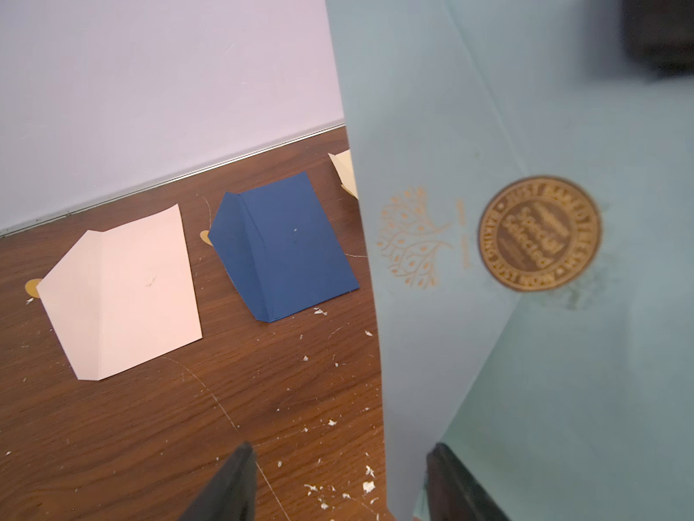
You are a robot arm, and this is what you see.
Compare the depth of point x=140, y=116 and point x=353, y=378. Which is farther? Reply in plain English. Ranking point x=140, y=116 and point x=353, y=378 by depth, the farther comes out as point x=140, y=116.
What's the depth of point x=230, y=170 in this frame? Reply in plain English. From where the picture was taken, point x=230, y=170 is about 0.489 m away.
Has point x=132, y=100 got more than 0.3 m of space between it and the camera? Yes
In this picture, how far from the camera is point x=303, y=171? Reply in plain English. From the lens, point x=303, y=171 is about 0.472 m away.
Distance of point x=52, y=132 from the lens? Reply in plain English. From the lens, point x=52, y=132 is about 0.397 m away.
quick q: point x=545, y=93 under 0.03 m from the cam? No
